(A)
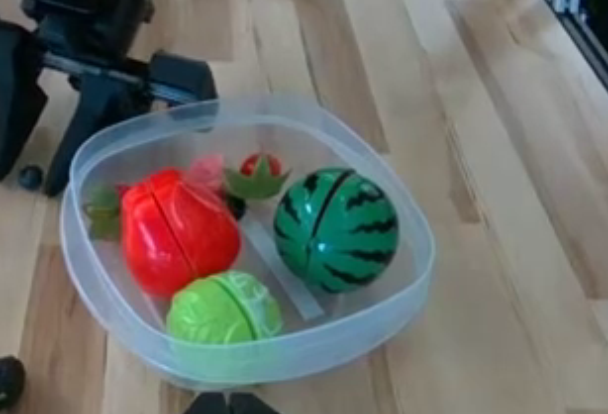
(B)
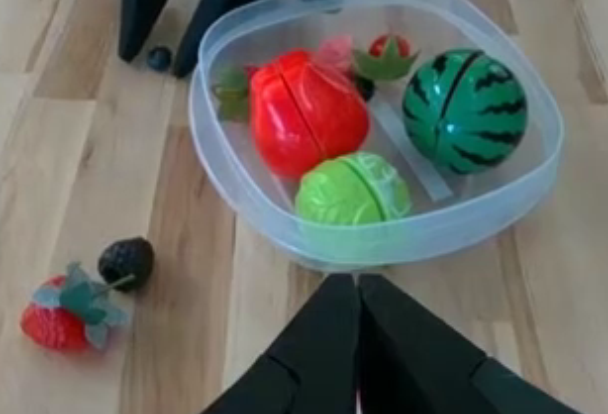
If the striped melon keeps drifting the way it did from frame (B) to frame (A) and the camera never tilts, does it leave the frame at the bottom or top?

bottom

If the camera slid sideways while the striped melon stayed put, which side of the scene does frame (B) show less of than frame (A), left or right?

right

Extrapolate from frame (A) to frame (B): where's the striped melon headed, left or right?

right

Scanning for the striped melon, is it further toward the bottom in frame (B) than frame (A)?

no

